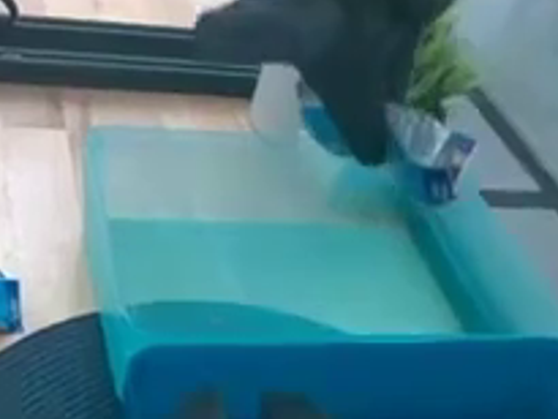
> Tell me the distance from the viewpoint to the spot at pixel (210, 14).
39.0 cm
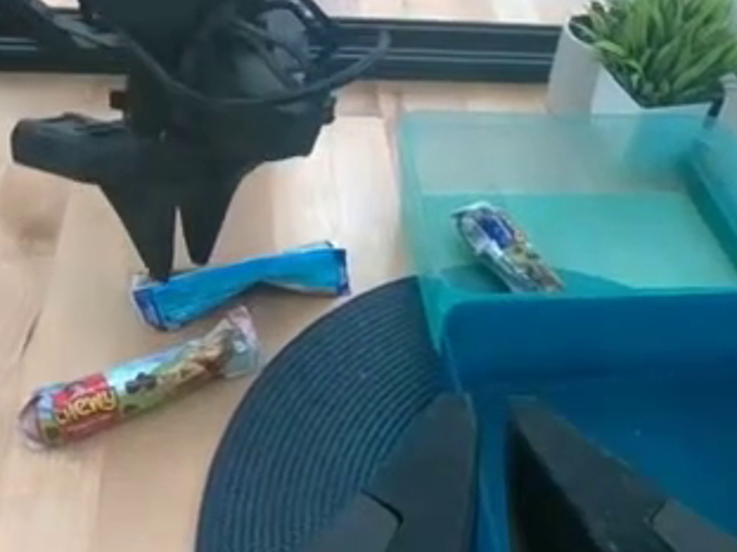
> Tell me the distance from the viewpoint to the spot at pixel (91, 491).
40.0 cm
